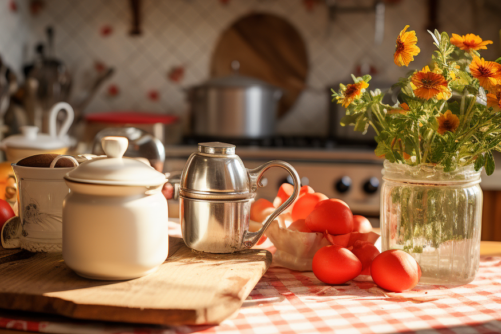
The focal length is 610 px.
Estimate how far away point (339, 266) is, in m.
0.836
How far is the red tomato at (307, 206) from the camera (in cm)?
99.0
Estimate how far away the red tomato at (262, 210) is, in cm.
110.6
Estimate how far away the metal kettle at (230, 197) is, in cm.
86.0
